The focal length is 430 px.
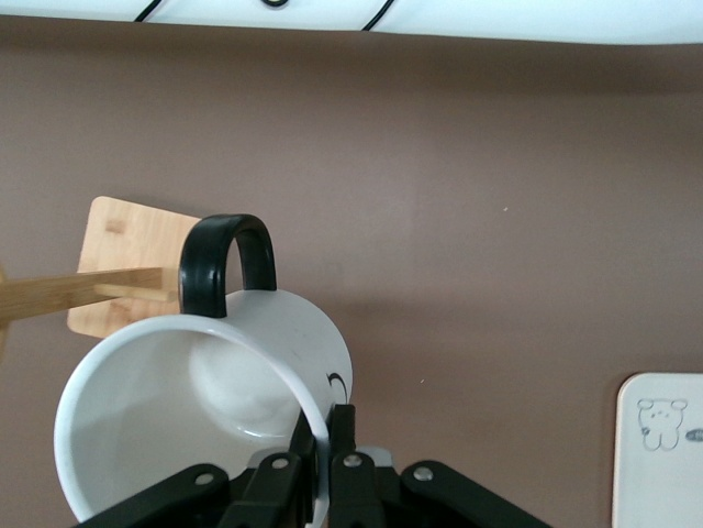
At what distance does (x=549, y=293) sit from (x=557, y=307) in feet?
0.06

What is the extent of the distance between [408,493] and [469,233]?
419 millimetres

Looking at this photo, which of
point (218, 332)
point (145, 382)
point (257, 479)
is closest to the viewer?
point (257, 479)

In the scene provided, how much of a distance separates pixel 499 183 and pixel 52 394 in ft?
1.91

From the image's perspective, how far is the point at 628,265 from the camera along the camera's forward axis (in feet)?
1.64

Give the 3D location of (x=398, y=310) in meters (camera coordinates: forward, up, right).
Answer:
(0.499, -0.049, 0.051)

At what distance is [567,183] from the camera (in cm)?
49.6

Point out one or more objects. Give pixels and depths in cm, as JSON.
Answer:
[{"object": "wooden peg", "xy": [59, 294], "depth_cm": 31.4}, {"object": "cup", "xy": [203, 408], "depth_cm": 20.5}, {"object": "black handle", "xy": [226, 240], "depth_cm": 15.6}]

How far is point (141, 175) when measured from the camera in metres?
0.49

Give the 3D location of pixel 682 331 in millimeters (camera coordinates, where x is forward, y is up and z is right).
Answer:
(504, -75, 391)

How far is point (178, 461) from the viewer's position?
189 millimetres

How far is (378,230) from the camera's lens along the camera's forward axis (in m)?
0.49

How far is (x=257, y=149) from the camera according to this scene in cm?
49.0

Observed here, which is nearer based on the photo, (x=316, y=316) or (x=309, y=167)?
(x=316, y=316)

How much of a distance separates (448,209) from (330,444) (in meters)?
0.40

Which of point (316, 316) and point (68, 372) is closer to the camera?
point (316, 316)

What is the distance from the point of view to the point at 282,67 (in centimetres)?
48.7

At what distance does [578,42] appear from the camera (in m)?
0.49
